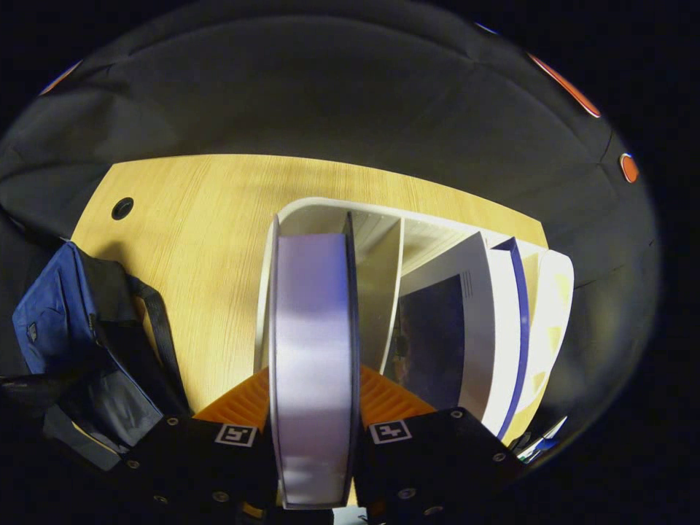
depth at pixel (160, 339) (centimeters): 21
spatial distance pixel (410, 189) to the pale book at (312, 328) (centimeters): 36
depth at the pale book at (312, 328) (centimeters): 10
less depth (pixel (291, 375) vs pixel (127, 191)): pixel (291, 375)
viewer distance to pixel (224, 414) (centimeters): 7
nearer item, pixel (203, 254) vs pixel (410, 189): pixel (203, 254)
